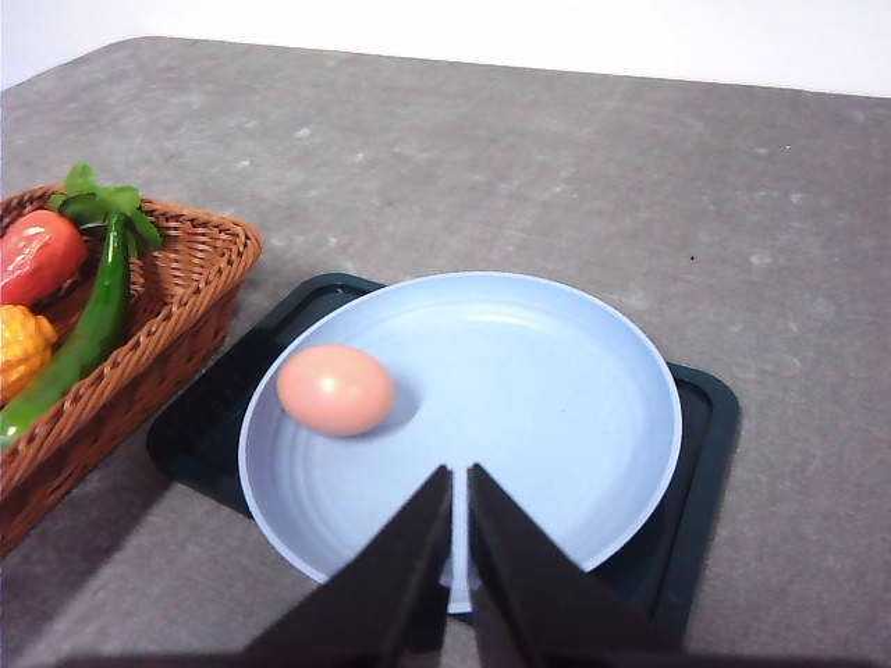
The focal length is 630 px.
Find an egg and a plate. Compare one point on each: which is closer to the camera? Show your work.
Egg: at (336, 388), depth ≈ 29.0 cm
Plate: at (524, 376), depth ≈ 32.9 cm
Comparison: 29.0 < 32.9
Answer: egg
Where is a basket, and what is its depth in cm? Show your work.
Pixel: (116, 409)
Edge pixels: (47, 511), (214, 214)
Apparent span = √((214 - 47)² + (511 - 214)²) = 341 px
Actual span ≈ 17.9 cm
Distance from the camera = focal length · actual span / apparent span = 630 · 17.9 / 341 = 33.1 cm
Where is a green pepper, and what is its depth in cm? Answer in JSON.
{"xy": [98, 333], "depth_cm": 35.1}
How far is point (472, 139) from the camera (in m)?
0.552
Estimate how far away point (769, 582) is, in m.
0.251
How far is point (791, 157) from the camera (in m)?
0.486
